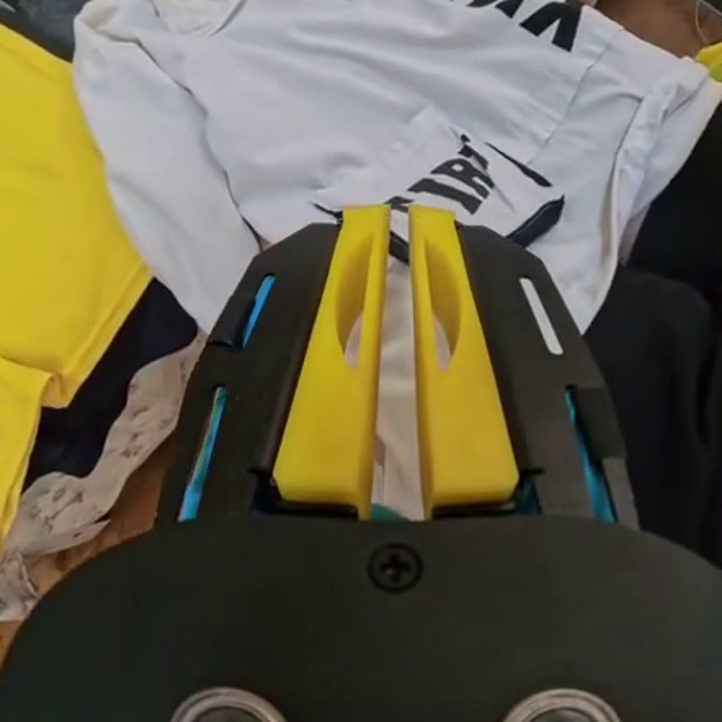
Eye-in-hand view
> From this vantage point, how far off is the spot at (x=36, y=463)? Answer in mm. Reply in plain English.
The camera sees the spot at (x=36, y=463) at a depth of 332 millimetres.
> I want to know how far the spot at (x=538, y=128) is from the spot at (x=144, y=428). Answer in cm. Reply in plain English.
Straight-line distance, the spot at (x=538, y=128) to the spot at (x=144, y=428): 50.2 centimetres.
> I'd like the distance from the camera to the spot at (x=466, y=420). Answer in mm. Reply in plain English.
Measured from the camera, the spot at (x=466, y=420) is 76 millimetres away.
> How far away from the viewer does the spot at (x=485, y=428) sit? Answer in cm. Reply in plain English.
The distance from the camera to the spot at (x=485, y=428) is 7.4 centimetres.
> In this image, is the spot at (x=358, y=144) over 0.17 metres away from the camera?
yep
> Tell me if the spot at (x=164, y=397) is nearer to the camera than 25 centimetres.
nope
